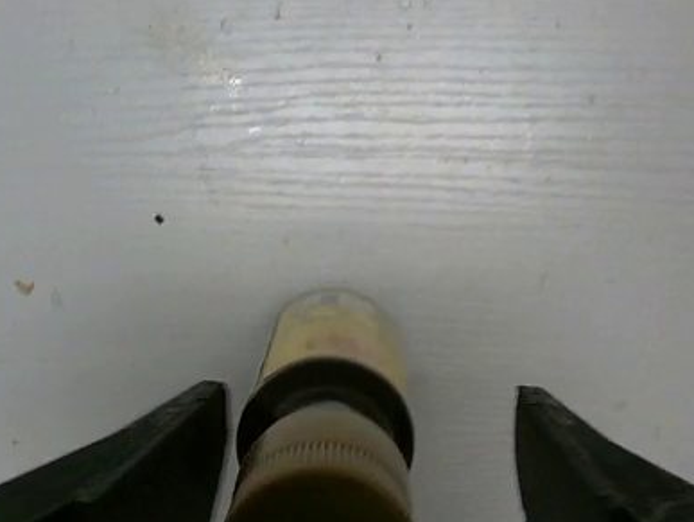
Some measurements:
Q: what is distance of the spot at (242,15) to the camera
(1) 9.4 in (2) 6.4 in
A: 1
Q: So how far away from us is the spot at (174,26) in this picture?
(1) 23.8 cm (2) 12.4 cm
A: 1
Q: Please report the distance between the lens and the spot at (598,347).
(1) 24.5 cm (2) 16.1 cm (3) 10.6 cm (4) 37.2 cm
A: 1
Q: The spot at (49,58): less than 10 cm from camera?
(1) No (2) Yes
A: 1
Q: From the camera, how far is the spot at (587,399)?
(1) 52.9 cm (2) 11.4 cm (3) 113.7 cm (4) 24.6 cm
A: 4
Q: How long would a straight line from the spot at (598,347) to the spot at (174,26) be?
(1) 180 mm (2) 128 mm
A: 1
